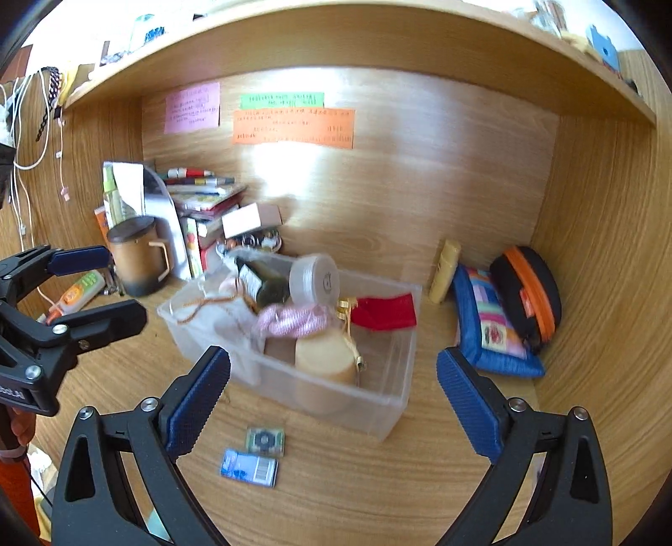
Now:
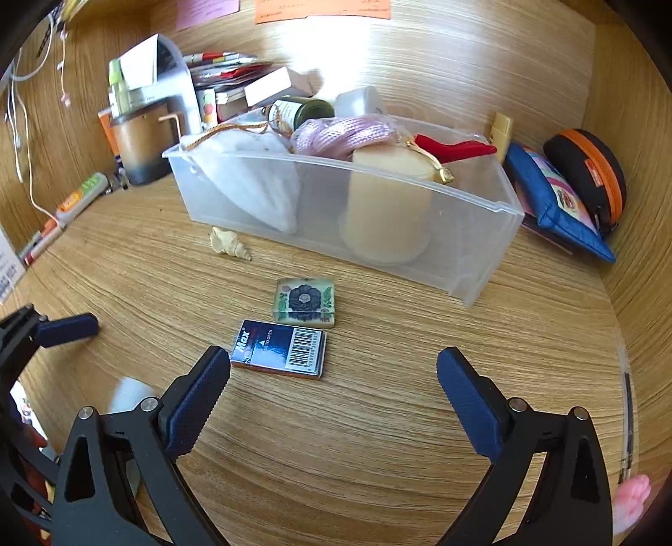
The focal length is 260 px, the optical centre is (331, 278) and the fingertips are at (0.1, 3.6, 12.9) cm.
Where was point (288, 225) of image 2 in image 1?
[255, 382]
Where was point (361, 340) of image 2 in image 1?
[300, 464]
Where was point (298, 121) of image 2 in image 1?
[259, 298]
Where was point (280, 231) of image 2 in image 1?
[249, 384]
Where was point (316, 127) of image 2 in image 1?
[270, 317]
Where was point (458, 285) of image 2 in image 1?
[371, 430]
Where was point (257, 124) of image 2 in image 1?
[228, 297]
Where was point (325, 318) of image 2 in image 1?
[277, 452]
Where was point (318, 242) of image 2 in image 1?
[275, 395]
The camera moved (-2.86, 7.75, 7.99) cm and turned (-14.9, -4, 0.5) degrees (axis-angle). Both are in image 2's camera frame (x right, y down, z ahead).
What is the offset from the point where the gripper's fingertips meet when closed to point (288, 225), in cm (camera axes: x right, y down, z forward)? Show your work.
Same point in image 1: (255, 382)
Lens distortion: too large to triangulate
Depth by eye ≈ 17.8 cm
Right of the camera = (x - centre x) * depth / focal length = (288 - 331) * 17.8 / 260 = -2.9 cm
Down from the camera = (y - centre y) * depth / focal length = (225 - 278) * 17.8 / 260 = -3.6 cm
From the fingertips = (right, down, depth) - fingertips = (-2.9, -3.6, 17.8) - (0.1, 3.6, 12.9) = (-3.0, -7.2, 4.9) cm
Would closing now pinch that exact spot? no
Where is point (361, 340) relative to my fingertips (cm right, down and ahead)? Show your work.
Same point in image 1: (300, 464)
Lens distortion: too large to triangulate
Depth by eye ≈ 14.3 cm
Right of the camera = (x - centre x) * depth / focal length = (361 - 331) * 14.3 / 260 = 1.6 cm
Down from the camera = (y - centre y) * depth / focal length = (340 - 278) * 14.3 / 260 = 3.4 cm
From the fingertips = (right, down, depth) - fingertips = (1.6, 3.4, 14.3) - (0.1, 3.6, 12.9) = (1.5, -0.2, 1.4) cm
Would closing now pinch that exact spot? maybe
